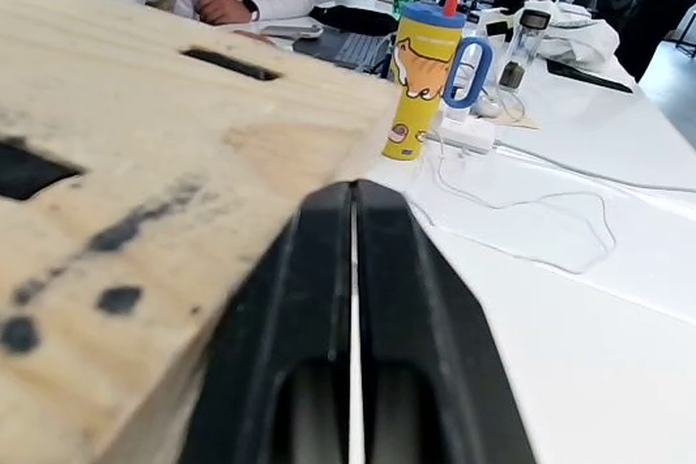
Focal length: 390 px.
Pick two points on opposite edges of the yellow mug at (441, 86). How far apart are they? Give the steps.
Real size: about 12.4 cm
Edge pixels: (395, 78), (480, 93)
Size in pixels = sqrt((480 - 395)^2 + (93 - 78)^2) = 86 px
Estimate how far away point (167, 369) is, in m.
0.07
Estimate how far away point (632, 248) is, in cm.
48.2
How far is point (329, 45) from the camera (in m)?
1.04
